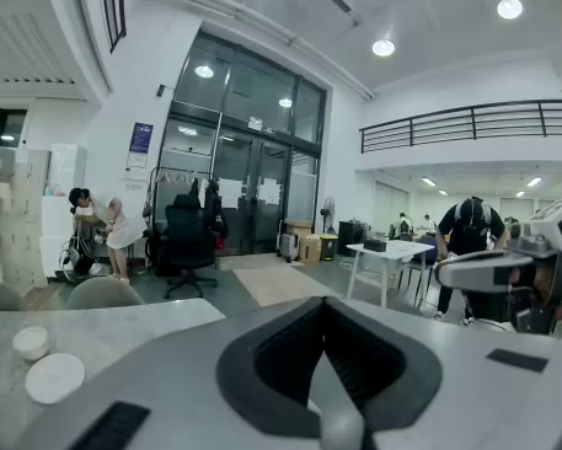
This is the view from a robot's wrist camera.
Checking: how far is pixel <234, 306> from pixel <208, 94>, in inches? Somewhere around 144.3 inches.
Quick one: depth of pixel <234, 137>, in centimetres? It's roughly 351.5 centimetres from the lens.
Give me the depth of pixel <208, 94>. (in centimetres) About 308.3 centimetres.
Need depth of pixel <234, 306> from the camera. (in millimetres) Roughly 1983 millimetres from the viewpoint.
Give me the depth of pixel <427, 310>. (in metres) About 1.744 metres.
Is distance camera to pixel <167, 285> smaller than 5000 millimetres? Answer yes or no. Yes.
